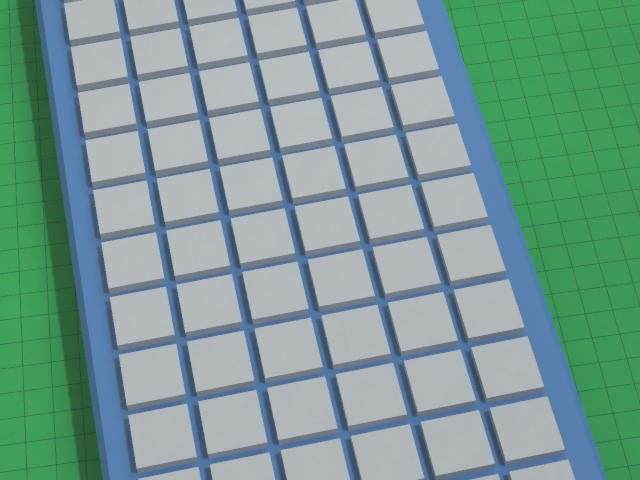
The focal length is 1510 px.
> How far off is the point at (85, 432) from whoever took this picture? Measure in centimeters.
42.2 centimeters
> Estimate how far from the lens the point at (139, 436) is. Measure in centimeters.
40.3 centimeters
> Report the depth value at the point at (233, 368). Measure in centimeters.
41.3 centimeters
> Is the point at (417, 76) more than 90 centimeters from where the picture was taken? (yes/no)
No
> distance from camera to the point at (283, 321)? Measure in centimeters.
42.4 centimeters
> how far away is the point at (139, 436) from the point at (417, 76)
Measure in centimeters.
14.6 centimeters
